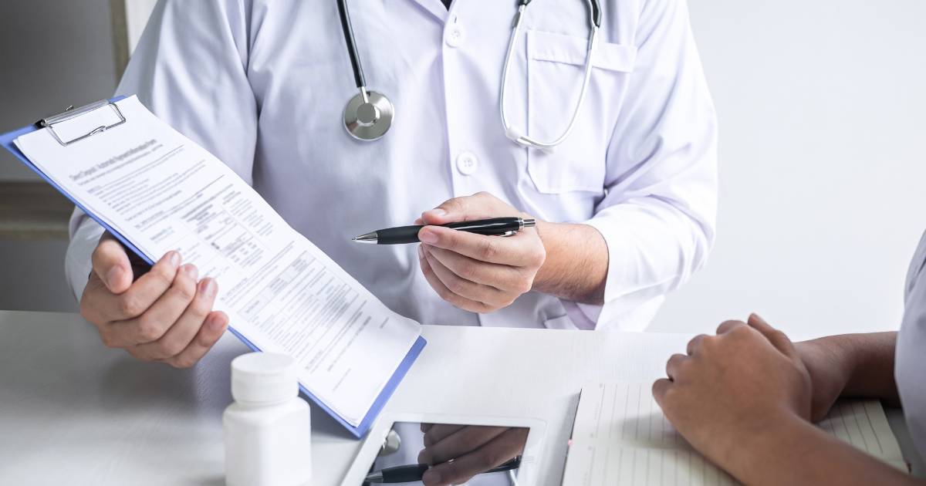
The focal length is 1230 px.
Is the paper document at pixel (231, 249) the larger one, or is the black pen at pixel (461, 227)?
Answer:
the paper document
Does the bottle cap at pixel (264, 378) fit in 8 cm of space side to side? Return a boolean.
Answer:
true
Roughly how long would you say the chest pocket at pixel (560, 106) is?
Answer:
14.5 cm
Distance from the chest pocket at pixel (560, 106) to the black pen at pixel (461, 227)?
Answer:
26.7 cm
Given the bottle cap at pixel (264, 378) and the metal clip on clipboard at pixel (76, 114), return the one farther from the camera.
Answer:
the metal clip on clipboard
